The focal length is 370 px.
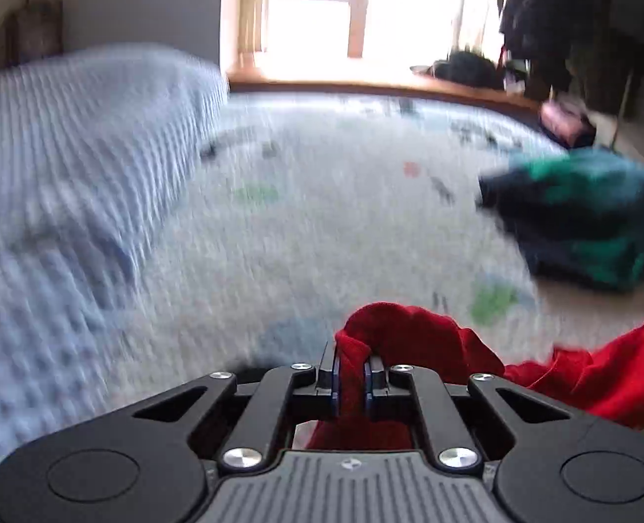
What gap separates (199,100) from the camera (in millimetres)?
622

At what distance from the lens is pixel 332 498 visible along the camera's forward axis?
5.0cm

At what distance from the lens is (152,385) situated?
235 mm

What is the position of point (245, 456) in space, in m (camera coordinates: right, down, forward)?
(-0.015, 0.036, 0.060)

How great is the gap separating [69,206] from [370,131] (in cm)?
60.8

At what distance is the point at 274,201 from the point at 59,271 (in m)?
0.291

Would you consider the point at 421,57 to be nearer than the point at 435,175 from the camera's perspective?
No

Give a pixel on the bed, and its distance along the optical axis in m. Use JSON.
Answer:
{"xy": [348, 214], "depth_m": 0.435}

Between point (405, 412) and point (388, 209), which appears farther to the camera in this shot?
point (388, 209)

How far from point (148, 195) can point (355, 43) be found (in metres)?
2.197

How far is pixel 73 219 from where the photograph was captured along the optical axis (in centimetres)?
24.5

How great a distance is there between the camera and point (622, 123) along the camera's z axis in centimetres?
107.0

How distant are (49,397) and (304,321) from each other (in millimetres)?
200

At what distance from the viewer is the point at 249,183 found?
50.3cm

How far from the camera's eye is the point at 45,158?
33.2 cm

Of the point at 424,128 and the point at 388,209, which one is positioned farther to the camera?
the point at 424,128

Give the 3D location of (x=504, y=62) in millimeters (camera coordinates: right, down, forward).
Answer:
(1007, -1134, 1666)

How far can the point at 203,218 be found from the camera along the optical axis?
16.62 inches
